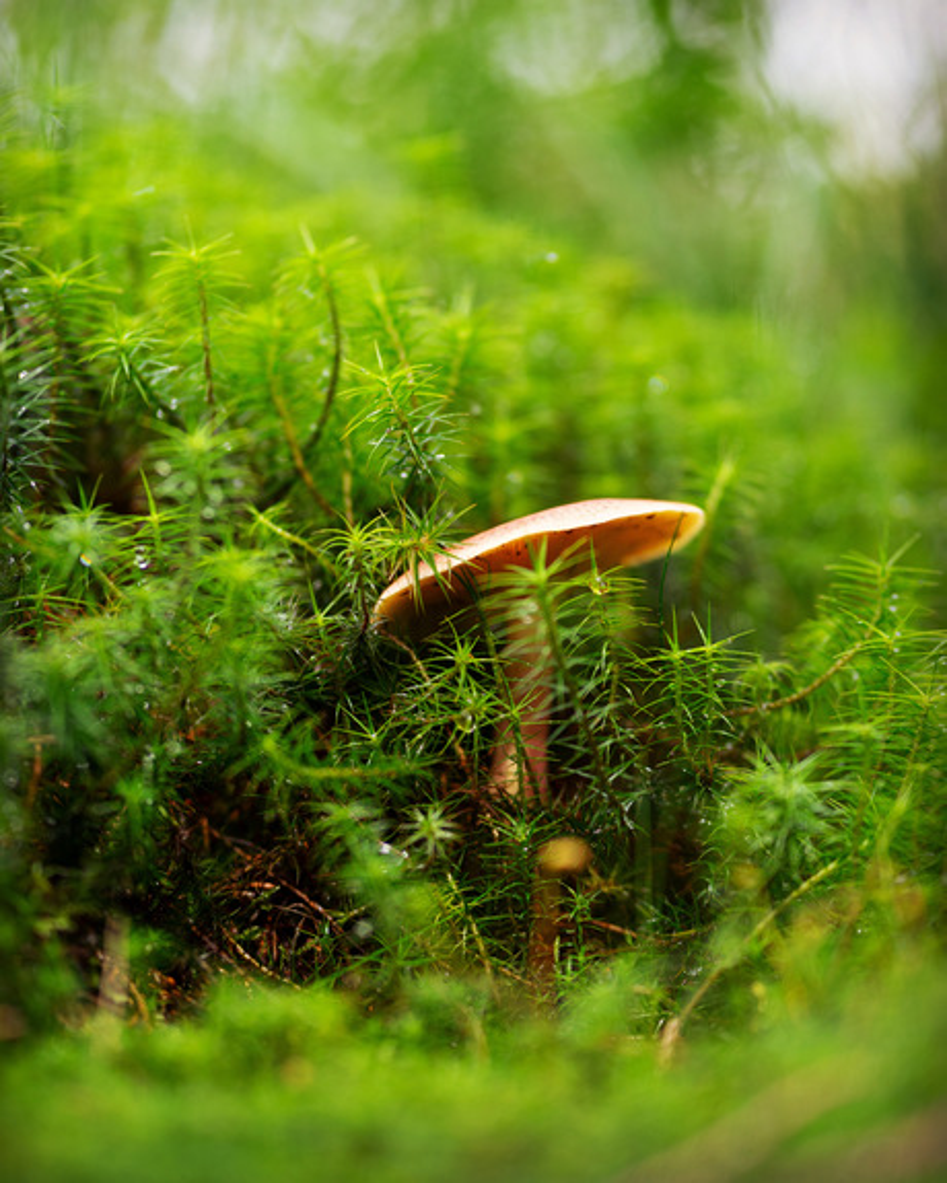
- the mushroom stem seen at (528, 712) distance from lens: 22.2 cm.
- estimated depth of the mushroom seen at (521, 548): 22.1 cm.
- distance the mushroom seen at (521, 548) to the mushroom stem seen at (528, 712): 3.3 cm.
